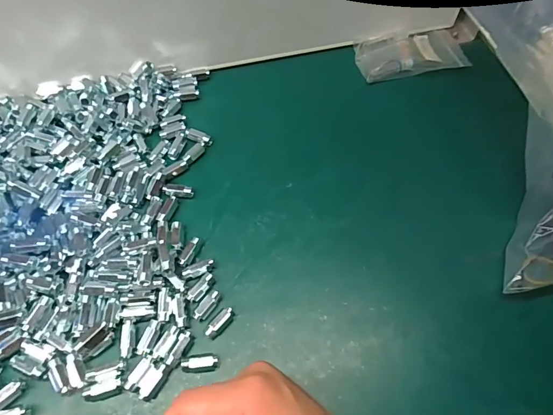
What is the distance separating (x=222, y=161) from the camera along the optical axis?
15.83 inches

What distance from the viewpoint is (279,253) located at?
13.78 inches

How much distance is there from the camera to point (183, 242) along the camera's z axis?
352 mm

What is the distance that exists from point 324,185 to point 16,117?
1.043 feet

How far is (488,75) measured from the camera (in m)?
0.43

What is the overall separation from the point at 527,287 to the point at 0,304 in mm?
414

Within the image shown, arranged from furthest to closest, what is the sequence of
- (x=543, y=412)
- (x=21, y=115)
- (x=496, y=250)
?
(x=21, y=115), (x=496, y=250), (x=543, y=412)

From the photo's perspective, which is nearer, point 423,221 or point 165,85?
point 423,221

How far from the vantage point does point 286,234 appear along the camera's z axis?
360mm

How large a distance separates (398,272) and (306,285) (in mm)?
82

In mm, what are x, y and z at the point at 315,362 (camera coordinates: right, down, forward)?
(30, 120, 309)

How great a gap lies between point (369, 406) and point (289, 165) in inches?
8.82

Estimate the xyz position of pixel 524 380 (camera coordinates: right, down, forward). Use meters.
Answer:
(0.194, 0.135, 0.311)

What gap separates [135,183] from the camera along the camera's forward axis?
37.2 centimetres

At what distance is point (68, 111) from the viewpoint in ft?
1.35

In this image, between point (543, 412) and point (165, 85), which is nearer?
point (543, 412)

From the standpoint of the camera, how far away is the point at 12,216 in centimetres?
35.8

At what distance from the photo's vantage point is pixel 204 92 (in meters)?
0.44

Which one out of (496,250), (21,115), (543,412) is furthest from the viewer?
(21,115)

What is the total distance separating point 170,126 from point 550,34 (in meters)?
0.42

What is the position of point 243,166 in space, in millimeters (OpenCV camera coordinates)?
(-33, -41, 398)

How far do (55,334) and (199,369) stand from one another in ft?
0.39

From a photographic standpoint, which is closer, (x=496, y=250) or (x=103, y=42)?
(x=496, y=250)
